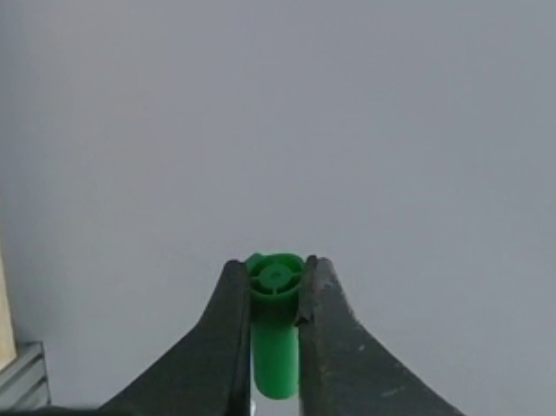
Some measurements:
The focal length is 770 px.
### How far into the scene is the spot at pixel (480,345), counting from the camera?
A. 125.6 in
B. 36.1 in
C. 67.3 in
B. 36.1 in

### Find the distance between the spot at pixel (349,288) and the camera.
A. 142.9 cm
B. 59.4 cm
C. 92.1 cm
C. 92.1 cm

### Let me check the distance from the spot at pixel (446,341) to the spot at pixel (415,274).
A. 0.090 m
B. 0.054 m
A. 0.090 m

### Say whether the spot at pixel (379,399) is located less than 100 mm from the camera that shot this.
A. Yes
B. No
A. Yes

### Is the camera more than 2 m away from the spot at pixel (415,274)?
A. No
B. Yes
A. No

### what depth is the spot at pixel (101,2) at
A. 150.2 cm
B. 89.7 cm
B. 89.7 cm

